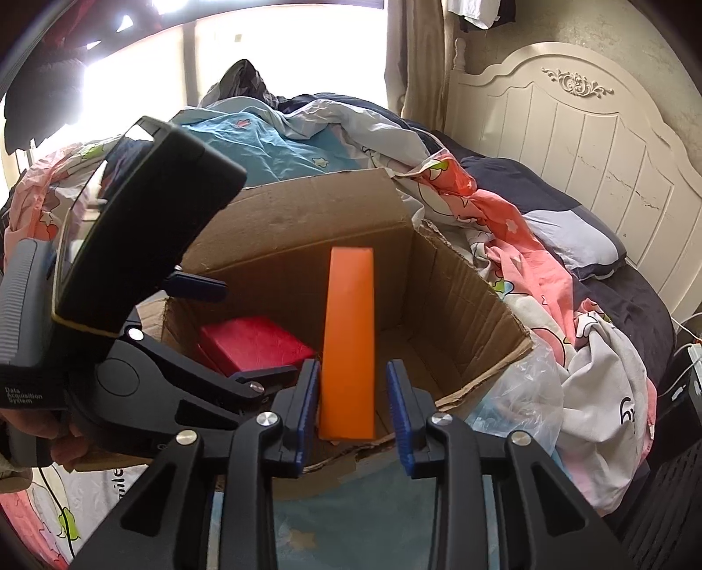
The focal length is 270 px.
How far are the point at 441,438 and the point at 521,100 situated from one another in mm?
1279

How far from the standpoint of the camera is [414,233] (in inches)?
10.35

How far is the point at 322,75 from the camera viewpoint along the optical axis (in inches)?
36.74

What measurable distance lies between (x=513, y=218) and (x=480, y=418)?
424mm

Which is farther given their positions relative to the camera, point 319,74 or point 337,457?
point 319,74

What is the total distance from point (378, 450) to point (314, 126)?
0.595 meters

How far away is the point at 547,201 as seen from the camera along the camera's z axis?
61.5 cm

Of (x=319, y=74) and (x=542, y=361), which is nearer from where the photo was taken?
(x=542, y=361)

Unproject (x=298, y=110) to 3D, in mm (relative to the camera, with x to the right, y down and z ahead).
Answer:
(-124, -443, 505)

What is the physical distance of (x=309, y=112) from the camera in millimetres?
479

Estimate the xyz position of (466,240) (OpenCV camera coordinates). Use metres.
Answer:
(0.230, -0.119, 0.498)

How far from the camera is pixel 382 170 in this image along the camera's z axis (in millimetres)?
275

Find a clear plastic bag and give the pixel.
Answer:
(522,395)

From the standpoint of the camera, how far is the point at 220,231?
21.9 centimetres

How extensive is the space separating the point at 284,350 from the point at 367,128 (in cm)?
47.8

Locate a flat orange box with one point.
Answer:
(349, 342)

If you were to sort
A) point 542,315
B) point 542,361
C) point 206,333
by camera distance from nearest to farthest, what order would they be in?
1. point 206,333
2. point 542,361
3. point 542,315

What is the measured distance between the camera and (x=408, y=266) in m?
0.292

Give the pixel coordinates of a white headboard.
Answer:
[584,132]

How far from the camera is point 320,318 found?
0.960ft
